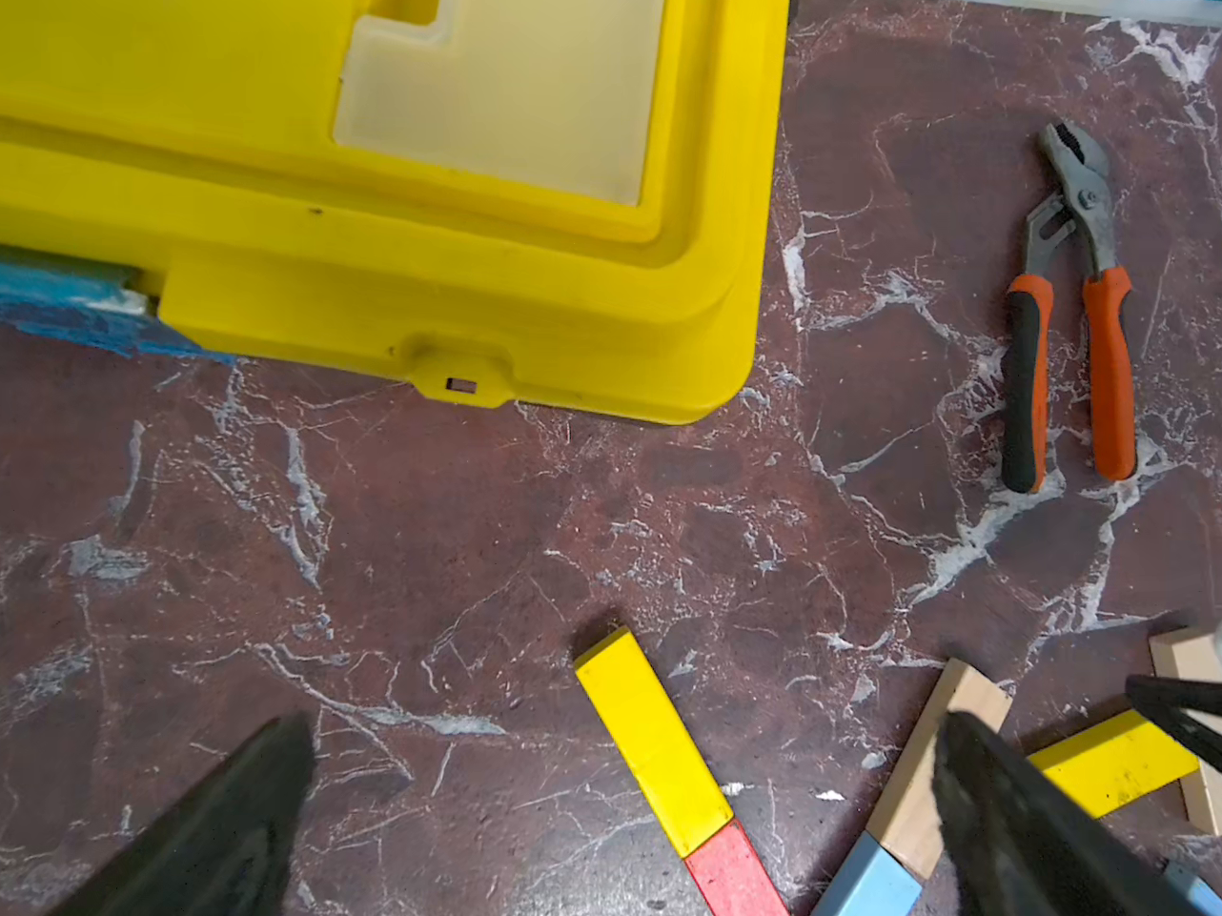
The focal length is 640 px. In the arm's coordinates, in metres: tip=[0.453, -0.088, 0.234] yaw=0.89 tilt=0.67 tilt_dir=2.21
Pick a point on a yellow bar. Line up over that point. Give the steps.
Yellow bar: pixel (617, 676)
Spot straight below the gripper: (533, 575)
Gap right in the image ≈ 0.038 m
Gap up in the image ≈ -0.040 m
Image right, in the arm's axes = (cos(yaw), sin(yaw)) = (cos(0.89), sin(0.89)) = (0.629, 0.777)
Image up, in the arm's axes = (-sin(yaw), cos(yaw)) = (-0.777, 0.629)
Move = gap right × image right + gap up × image up = 0.038 × (0.629, 0.777) + (-0.040) × (-0.777, 0.629) = (0.055, 0.004) m
Target = tip + move = (0.453, -0.088) + (0.055, 0.004) = (0.508, -0.084) m
Distance to move = √(0.055² + 0.004²) = 0.055 m
Lined up before moving (within 0.02 m)? 0.055 ≥ 0.02, so no
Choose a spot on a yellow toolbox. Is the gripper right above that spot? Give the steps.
Yellow toolbox: pixel (363, 68)
Spot straight below the gripper: (533, 575)
Gap right in the image ≈ -0.050 m
Gap up in the image ≈ 0.120 m
Image right, in the arm's axes = (cos(yaw), sin(yaw)) = (cos(0.89), sin(0.89)) = (0.629, 0.777)
Image up, in the arm's axes = (-sin(yaw), cos(yaw)) = (-0.777, 0.629)
Move = gap right × image right + gap up × image up = -0.050 × (0.629, 0.777) + 0.120 × (-0.777, 0.629) = (-0.125, 0.037) m
Target = tip + move = (0.453, -0.088) + (-0.125, 0.037) = (0.328, -0.051) m
Distance to move = √((-0.125)² + 0.037²) = 0.130 m
Lined up (within 0.02 m)? 0.130 ≥ 0.02, so no
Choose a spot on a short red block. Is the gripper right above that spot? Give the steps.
Short red block: pixel (725, 866)
Spot straight below the gripper: (533, 575)
Gap right in the image ≈ 0.086 m
Gap up in the image ≈ -0.118 m
Image right, in the arm's axes = (cos(yaw), sin(yaw)) = (cos(0.89), sin(0.89)) = (0.629, 0.777)
Image up, in the arm's axes = (-sin(yaw), cos(yaw)) = (-0.777, 0.629)
Move = gap right × image right + gap up × image up = 0.086 × (0.629, 0.777) + (-0.118) × (-0.777, 0.629) = (0.146, -0.007) m
Target = tip + move = (0.453, -0.088) + (0.146, -0.007) = (0.599, -0.095) m
Distance to move = √(0.146² + (-0.007)²) = 0.146 m
Lined up (within 0.02 m)? 0.146 ≥ 0.02, so no
